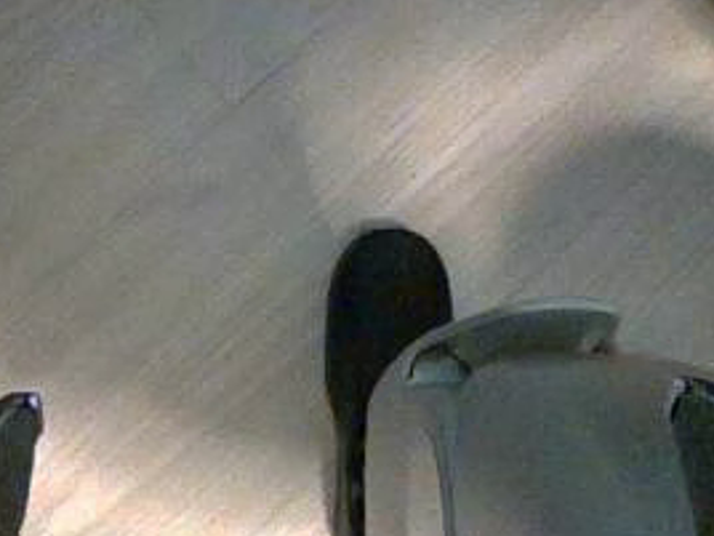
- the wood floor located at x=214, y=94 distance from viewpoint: 62 centimeters
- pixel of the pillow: not in frame
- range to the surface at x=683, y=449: 12 centimeters
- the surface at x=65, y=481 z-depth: 60 centimeters
